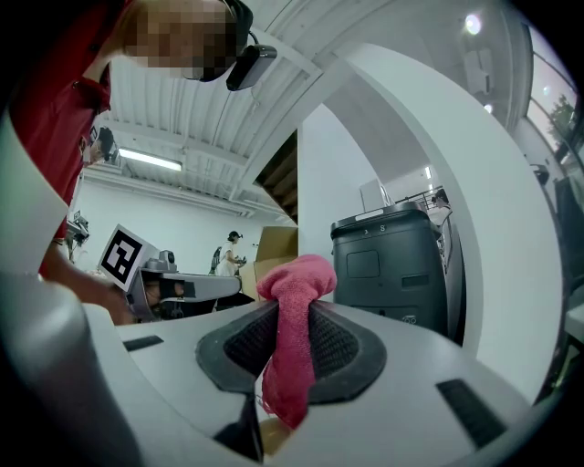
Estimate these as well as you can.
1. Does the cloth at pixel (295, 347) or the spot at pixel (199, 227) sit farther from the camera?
The spot at pixel (199, 227).
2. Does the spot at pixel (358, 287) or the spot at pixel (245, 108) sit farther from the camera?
The spot at pixel (245, 108).
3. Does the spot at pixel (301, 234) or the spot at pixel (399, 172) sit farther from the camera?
The spot at pixel (399, 172).
